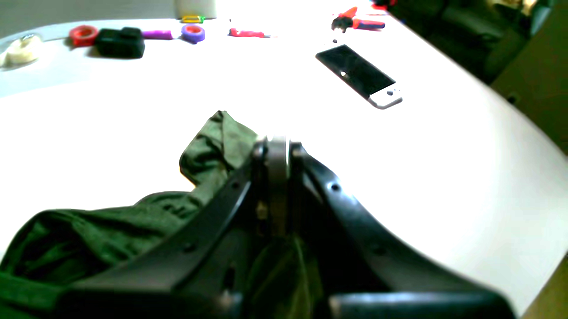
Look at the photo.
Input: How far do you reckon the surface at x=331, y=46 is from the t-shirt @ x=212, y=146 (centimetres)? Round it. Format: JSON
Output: {"value_cm": 42}
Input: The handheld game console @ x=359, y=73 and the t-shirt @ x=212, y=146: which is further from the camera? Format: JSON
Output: {"value": "handheld game console"}
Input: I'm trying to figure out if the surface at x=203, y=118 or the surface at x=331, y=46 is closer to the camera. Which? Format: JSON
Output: {"value": "surface at x=203, y=118"}
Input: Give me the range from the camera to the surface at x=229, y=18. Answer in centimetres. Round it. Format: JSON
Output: {"value_cm": 64}
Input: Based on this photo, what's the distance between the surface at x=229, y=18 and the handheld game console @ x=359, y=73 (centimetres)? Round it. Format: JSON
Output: {"value_cm": 37}
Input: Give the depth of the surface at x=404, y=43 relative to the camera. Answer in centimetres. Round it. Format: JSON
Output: {"value_cm": 69}
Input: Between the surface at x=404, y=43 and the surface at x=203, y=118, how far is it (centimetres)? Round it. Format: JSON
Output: {"value_cm": 61}
